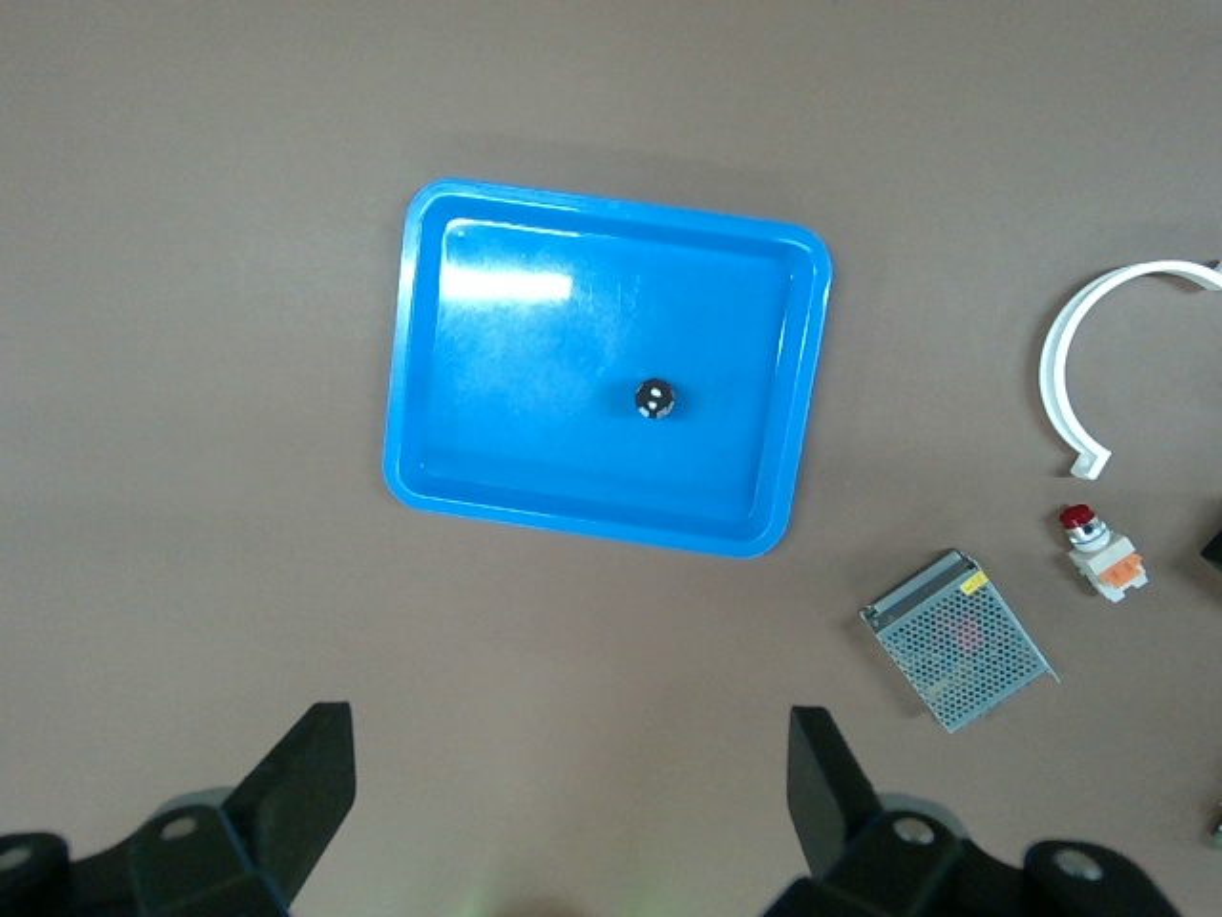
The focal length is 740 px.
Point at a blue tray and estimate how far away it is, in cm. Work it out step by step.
Pixel: (545, 300)
Endpoints: (394, 340), (810, 396)
Apparent size = sqrt((810 - 394)^2 + (396 - 340)^2) = 420 px
True size: about 33.2 cm
Distance from the camera = focal length * true size / apparent size = 740 * 33.2 / 420 = 58.5 cm
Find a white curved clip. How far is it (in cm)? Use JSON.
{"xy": [1093, 453], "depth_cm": 58.5}
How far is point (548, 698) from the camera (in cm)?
65.5
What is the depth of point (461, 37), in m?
0.573
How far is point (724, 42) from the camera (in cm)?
56.8
